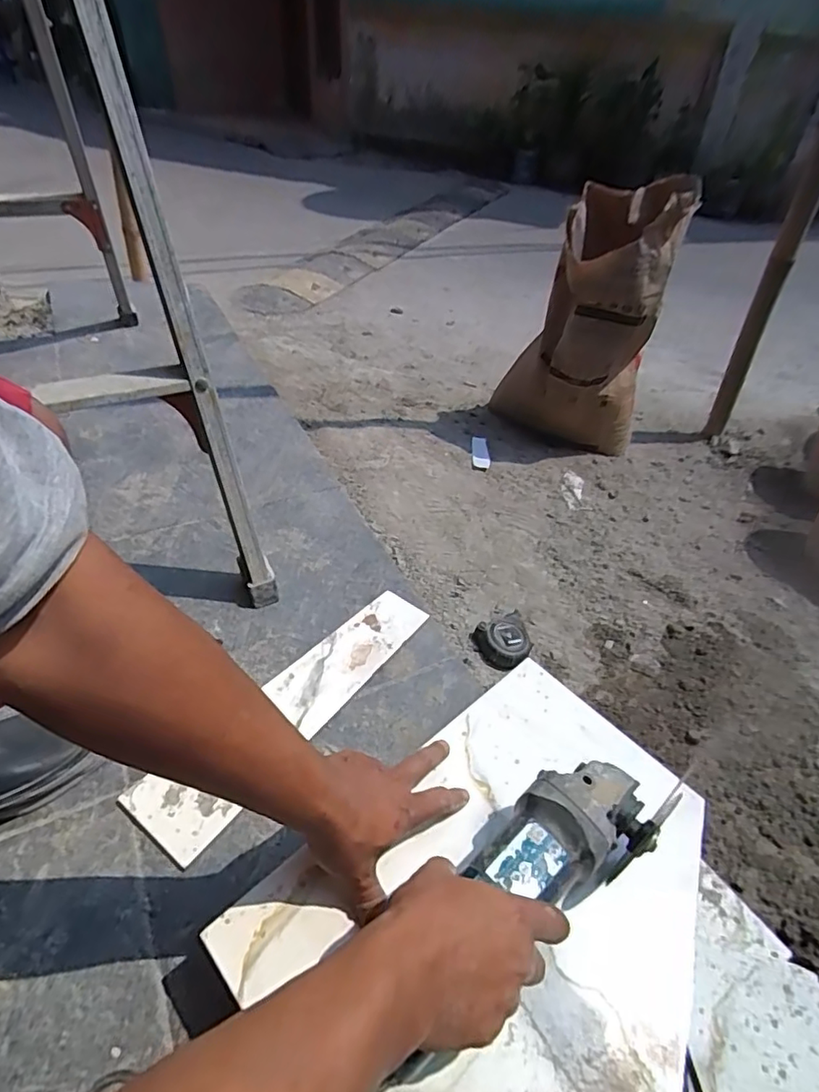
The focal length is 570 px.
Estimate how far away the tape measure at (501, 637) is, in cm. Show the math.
Edge pixels: (492, 618), (512, 669)
Real size ≈ 7.7 cm
Apparent size = √((512 - 492)² + (669 - 618)²) = 55 px
Depth = focal length × real size / apparent size = 570 × 7.7 / 55 = 79.8 cm
